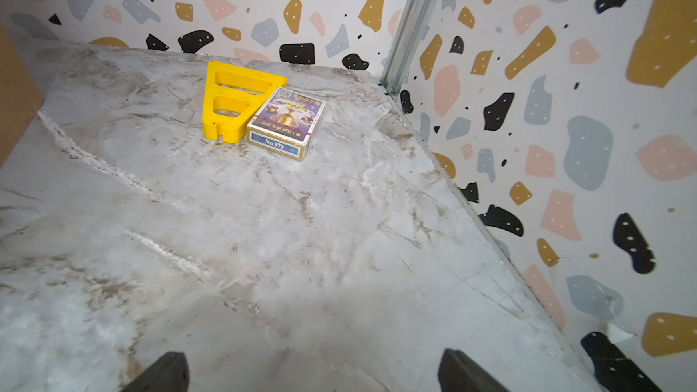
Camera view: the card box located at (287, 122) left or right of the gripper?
left
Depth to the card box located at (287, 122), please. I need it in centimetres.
27 cm
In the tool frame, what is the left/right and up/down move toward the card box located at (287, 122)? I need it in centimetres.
left by 3 cm, then up by 4 cm
